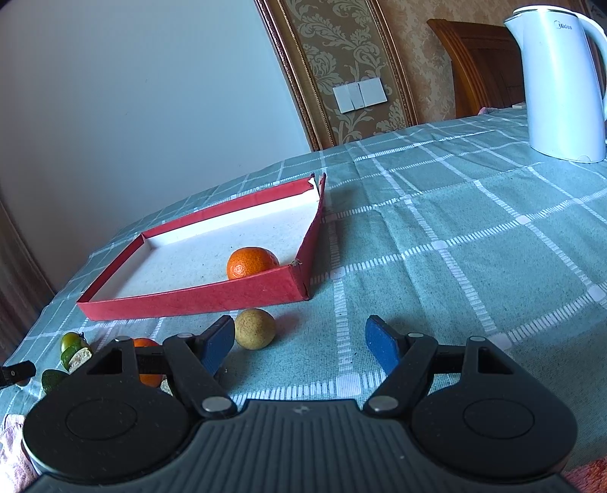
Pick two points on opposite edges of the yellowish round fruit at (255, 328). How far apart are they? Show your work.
Physical size ≈ 2.8 cm
Edge pixels: (255, 308), (255, 350)
Size in the image = 350 − 308 = 42 px
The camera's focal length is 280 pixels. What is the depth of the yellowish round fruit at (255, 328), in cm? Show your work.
Distance = focal length × physical size ÷ size in the image = 280 × 2.8 ÷ 42 = 18.7 cm
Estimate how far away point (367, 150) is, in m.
0.52
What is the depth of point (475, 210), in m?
0.24
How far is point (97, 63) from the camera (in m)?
0.62
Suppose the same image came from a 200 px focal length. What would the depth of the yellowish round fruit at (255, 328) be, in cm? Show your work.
Distance = focal length × physical size ÷ size in the image = 200 × 2.8 ÷ 42 = 13.3 cm
